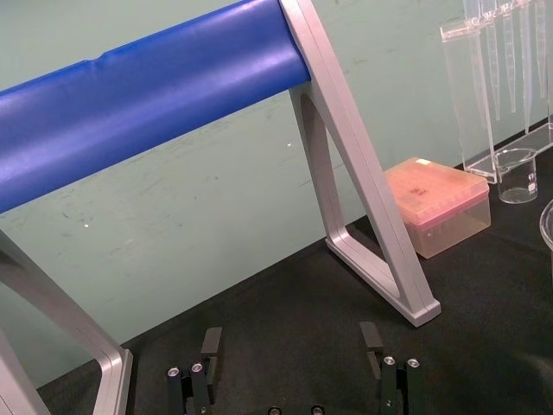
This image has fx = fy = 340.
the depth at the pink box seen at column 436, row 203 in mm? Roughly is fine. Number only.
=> 293
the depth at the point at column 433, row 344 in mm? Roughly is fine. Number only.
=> 247
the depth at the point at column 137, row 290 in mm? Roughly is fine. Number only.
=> 678
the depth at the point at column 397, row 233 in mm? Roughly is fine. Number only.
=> 245
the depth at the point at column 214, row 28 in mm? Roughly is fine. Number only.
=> 219
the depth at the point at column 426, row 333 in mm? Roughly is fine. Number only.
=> 258
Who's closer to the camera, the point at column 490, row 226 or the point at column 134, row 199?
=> point at column 490, row 226
